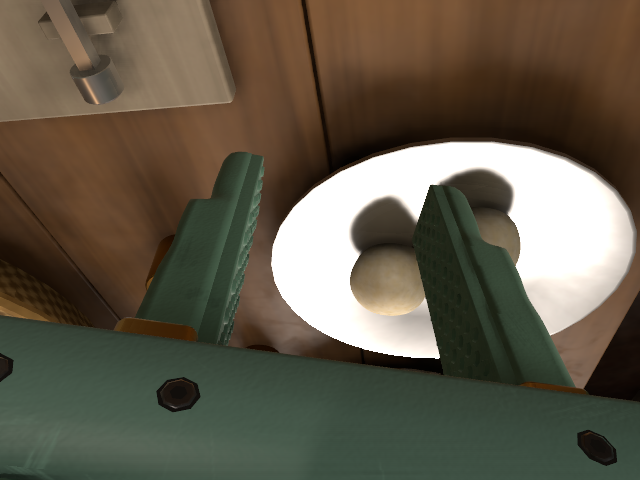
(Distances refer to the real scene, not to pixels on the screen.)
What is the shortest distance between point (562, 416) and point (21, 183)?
333mm

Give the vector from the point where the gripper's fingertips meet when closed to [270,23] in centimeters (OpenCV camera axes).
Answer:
(-2.8, -8.3, 7.5)

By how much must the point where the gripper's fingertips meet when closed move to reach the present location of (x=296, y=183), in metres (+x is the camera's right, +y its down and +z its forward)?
(-0.020, -0.021, 0.148)

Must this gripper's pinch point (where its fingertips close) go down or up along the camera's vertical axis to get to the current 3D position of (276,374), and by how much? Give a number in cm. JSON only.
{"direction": "down", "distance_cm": 2.9}

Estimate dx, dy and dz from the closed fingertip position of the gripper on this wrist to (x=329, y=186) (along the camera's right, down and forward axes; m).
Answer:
(-0.001, -0.017, 0.125)

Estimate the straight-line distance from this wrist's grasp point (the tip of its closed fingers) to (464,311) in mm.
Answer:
58

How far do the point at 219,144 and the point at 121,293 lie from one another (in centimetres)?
18.4

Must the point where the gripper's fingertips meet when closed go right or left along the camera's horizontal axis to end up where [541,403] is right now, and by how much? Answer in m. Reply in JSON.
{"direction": "right", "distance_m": 0.022}

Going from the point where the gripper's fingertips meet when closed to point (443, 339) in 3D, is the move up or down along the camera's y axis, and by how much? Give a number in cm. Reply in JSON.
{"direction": "down", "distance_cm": 3.5}

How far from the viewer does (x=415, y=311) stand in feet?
1.272

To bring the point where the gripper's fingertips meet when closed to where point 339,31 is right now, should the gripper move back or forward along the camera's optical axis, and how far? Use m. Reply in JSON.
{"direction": "forward", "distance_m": 0.075}

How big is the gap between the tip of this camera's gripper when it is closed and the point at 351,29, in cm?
11.0

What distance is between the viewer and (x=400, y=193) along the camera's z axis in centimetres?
29.5

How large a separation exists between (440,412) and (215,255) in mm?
55

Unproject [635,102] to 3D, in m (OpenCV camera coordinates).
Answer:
(0.149, -0.065, 0.245)

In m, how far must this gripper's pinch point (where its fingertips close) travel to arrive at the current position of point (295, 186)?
0.153

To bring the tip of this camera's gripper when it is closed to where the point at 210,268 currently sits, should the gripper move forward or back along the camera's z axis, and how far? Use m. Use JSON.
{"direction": "back", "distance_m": 0.054}

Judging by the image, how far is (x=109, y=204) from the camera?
12.80 inches

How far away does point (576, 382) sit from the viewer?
1.535 ft

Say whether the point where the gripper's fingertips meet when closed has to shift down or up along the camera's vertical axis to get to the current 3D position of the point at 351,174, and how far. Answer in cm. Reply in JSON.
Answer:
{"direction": "up", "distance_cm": 2.2}
